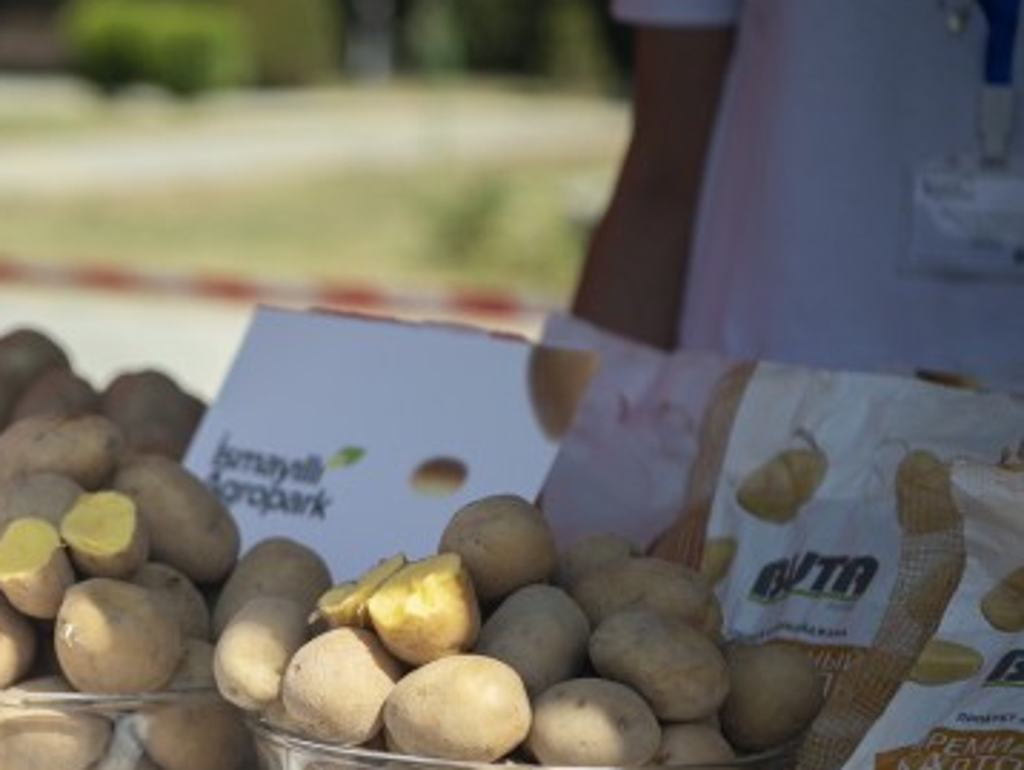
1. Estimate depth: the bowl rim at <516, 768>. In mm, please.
approx. 1754 millimetres
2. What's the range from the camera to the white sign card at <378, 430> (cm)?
approx. 230.2 centimetres
